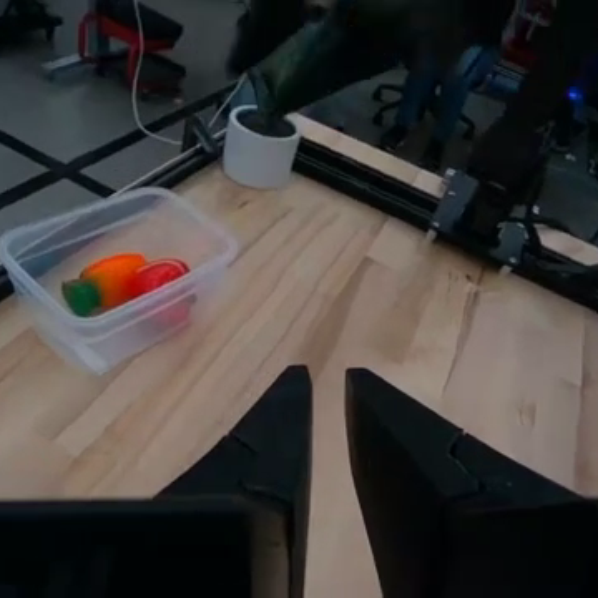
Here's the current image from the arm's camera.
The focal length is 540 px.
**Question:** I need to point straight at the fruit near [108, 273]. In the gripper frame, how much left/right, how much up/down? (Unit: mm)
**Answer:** 165 to the left and 82 down

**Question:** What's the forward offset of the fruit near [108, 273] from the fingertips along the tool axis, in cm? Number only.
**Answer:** 36.4

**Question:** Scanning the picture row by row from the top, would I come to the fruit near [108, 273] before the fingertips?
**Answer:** yes

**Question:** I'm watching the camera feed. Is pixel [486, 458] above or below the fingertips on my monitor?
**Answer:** below

